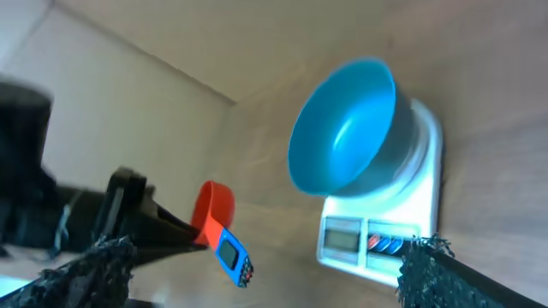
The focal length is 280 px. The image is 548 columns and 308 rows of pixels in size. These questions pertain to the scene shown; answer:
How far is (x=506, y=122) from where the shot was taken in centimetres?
26.2

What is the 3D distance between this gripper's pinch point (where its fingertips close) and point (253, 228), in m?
0.513

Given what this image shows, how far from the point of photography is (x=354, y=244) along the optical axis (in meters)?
0.334

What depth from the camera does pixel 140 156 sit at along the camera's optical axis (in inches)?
34.92

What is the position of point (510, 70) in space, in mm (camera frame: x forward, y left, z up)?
(277, -240, 83)

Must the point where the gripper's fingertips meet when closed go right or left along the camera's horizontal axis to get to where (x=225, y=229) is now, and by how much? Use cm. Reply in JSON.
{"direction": "left", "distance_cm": 3.4}

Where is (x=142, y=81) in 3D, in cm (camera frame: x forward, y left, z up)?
(89.1, 41.5, 22.9)

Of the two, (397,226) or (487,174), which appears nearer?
(487,174)

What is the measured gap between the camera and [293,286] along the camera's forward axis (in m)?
0.422

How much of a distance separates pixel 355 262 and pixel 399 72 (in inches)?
10.77

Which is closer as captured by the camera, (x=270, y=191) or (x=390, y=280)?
(x=390, y=280)

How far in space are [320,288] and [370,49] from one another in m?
0.397

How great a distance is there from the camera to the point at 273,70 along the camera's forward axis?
0.770m

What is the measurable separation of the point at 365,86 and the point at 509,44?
0.147m

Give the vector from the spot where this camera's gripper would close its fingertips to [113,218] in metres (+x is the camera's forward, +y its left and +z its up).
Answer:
(0.128, 0.127, -0.018)

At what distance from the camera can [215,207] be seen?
0.840 ft

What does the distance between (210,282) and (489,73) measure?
0.660 m

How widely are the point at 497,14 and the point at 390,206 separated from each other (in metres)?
0.248

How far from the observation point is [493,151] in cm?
26.2

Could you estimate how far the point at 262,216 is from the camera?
1.895ft

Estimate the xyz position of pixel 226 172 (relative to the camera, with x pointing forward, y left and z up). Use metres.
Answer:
(0.864, 0.140, -0.061)

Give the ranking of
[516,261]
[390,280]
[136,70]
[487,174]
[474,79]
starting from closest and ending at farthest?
[516,261] → [487,174] → [390,280] → [474,79] → [136,70]

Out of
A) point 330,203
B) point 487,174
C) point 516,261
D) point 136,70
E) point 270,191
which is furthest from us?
point 136,70

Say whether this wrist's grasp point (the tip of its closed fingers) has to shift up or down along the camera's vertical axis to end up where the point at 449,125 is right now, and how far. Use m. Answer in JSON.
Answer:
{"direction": "up", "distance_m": 0.065}

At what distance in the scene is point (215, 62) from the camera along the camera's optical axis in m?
0.814

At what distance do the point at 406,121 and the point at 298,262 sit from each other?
27.7 centimetres
